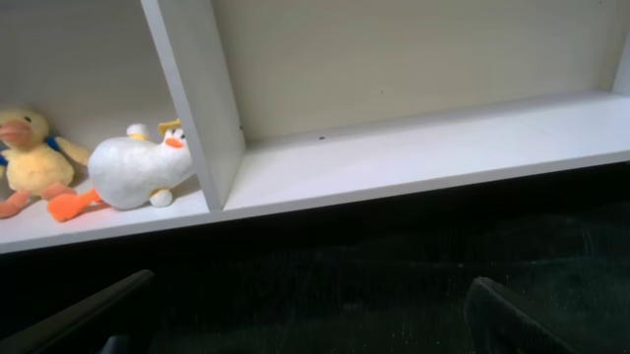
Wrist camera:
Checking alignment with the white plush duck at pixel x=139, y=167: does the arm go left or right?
left
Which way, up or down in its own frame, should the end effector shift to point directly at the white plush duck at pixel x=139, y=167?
down
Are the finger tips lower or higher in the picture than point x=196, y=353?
higher
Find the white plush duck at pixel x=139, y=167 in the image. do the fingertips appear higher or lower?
lower
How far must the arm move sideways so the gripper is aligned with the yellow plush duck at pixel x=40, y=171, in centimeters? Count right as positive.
-34.1
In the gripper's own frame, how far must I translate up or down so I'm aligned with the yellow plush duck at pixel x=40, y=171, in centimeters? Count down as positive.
10.3
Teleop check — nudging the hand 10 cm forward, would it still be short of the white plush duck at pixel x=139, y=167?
yep
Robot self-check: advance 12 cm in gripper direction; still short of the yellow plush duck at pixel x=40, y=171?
yep
